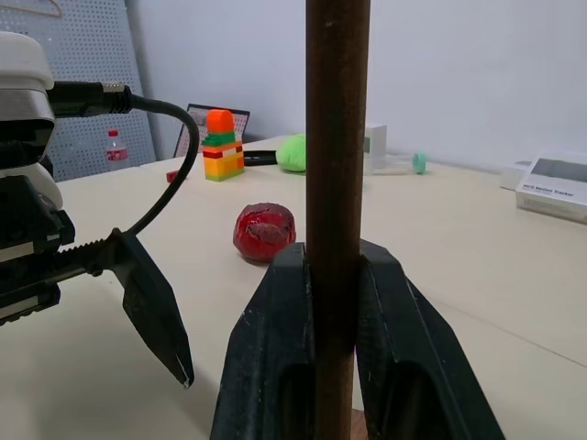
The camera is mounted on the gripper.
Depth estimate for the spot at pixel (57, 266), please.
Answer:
Approx. 15.9cm
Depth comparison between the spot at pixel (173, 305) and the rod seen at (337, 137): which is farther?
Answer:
The spot at pixel (173, 305)
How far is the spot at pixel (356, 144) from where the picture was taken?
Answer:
Approx. 7.4cm
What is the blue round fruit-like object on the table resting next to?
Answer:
It's red, not blue
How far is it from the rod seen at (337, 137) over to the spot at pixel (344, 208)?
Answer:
Approx. 1.5cm
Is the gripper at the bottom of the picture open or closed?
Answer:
Closed around something
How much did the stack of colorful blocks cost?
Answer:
The photo can't show what the blocks cost.
